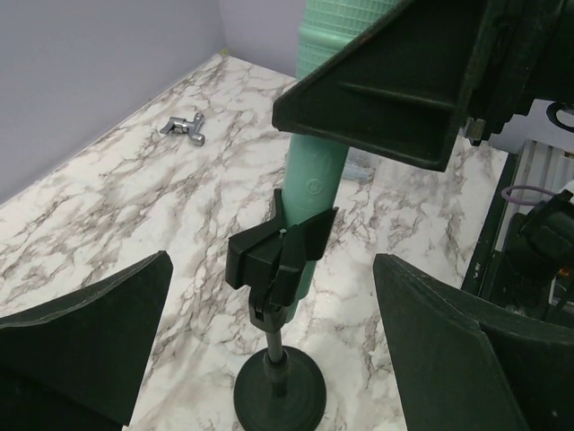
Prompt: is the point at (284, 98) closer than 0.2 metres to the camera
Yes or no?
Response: yes

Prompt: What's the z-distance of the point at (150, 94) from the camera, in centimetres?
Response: 77.4 centimetres, roughly.

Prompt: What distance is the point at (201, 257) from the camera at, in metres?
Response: The point at (201, 257) sits about 0.532 metres away.

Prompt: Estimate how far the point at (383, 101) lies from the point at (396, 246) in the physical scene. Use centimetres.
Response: Approximately 43.1 centimetres.

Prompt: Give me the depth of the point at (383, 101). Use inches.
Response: Its depth is about 5.7 inches.

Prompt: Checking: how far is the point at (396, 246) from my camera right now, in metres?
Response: Approximately 0.546 metres.

